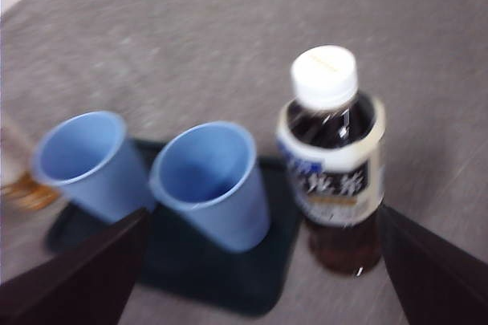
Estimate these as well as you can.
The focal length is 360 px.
Suppose a depth sensor's output is colored so far things are bright and near things are dark. Which of the cups or the dark bottle at x=332, y=165 shows up darker?
=> the dark bottle
Which way should the wrist shift in the image, left or right, to go from hovering above the cups to hovering above the dark bottle at x=332, y=165?
=> right
Reading across the image the way English is read, which one comes earlier, the dark bottle at x=332, y=165 or the cups?
=> the cups
Suppose scene points in front of the lens get negative z values. Which object's z is the maximum of the two, the cups or the dark bottle at x=332, y=165?
=> the dark bottle
